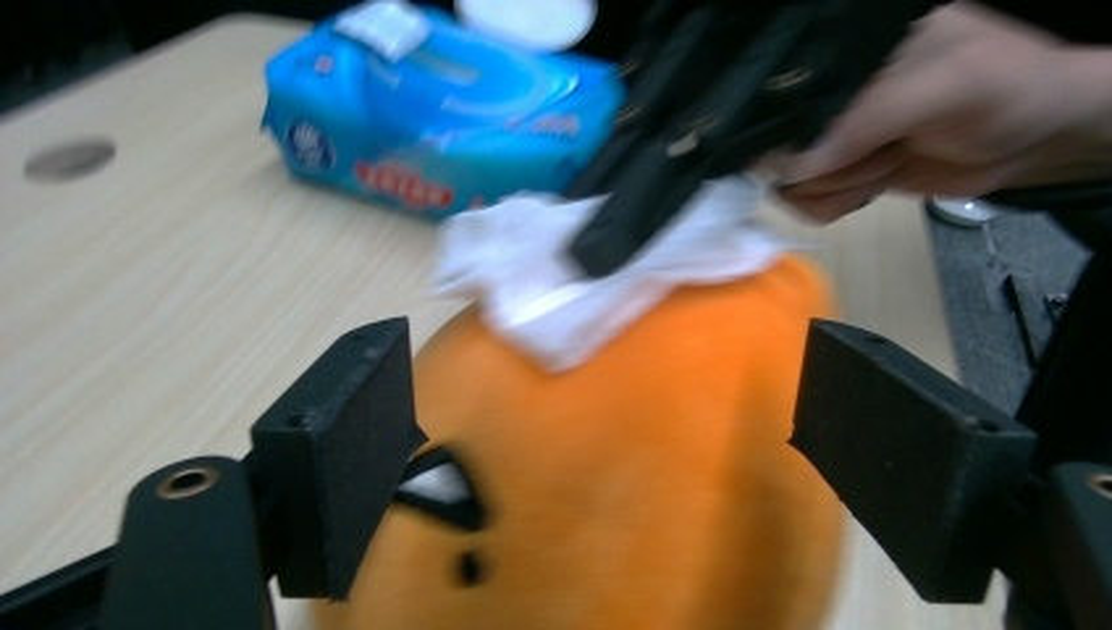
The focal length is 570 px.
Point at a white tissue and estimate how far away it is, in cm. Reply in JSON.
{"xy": [557, 311], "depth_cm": 13.3}
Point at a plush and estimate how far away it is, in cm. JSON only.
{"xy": [664, 518], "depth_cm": 11.7}
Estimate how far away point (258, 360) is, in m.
0.250
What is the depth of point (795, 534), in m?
0.123
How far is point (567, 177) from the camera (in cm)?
26.4
